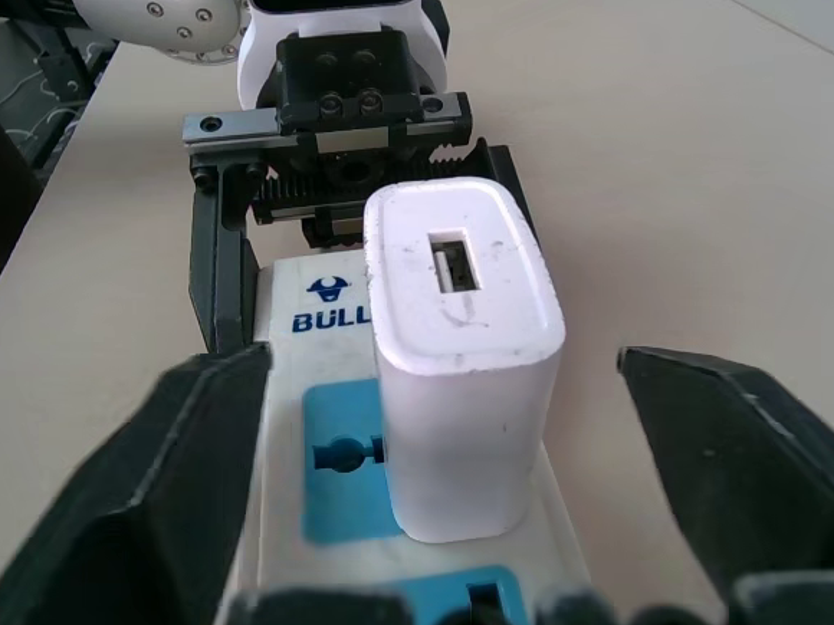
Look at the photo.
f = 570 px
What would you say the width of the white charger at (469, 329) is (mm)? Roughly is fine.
Around 24 millimetres
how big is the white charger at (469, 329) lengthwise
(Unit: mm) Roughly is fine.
Around 60 millimetres
